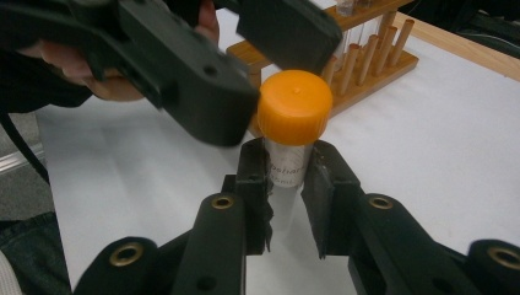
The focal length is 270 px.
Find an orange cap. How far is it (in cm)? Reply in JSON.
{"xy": [294, 103], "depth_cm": 5.9}
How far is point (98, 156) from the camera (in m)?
0.268
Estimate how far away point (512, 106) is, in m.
0.297
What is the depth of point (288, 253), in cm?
20.1
